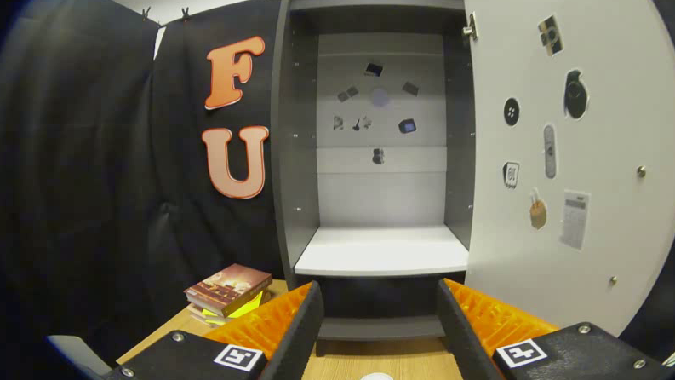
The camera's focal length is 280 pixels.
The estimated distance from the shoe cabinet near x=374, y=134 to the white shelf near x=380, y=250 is 345 millimetres.
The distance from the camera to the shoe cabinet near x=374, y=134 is 707 millimetres.
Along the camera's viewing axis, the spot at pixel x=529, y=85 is 247 millimetres out.
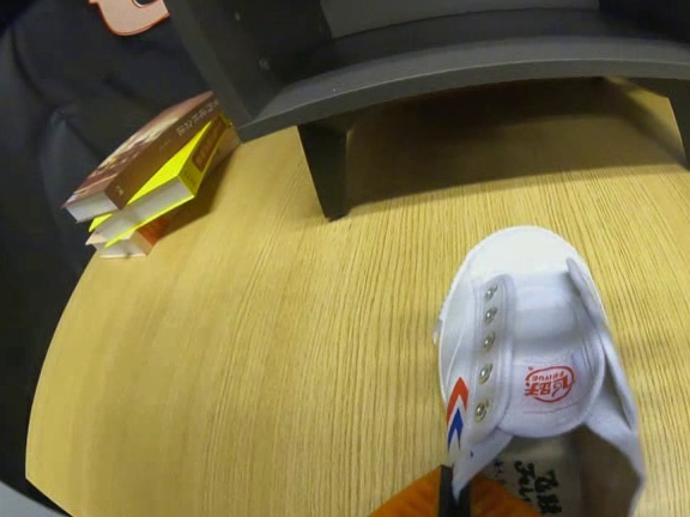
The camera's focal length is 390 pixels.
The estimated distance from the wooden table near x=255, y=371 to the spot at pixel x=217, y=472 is 82 millimetres.
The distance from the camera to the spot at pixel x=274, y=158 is 453 millimetres.
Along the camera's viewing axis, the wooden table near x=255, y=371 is 248 millimetres out.
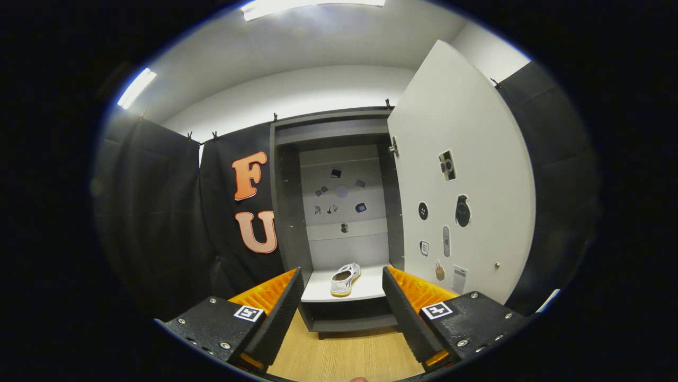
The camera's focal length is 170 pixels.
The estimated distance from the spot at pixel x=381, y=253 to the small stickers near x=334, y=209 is 305 millimetres.
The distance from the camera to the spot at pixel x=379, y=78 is 1134 millimetres.
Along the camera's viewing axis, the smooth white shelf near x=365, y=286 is 505 millimetres out.
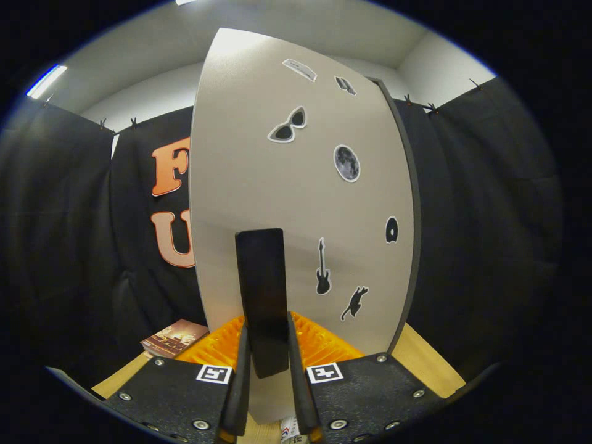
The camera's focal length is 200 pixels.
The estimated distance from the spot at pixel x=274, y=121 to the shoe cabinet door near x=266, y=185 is 65 millimetres.
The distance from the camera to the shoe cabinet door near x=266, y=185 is 147 millimetres.
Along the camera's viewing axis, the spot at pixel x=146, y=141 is 759 millimetres out.
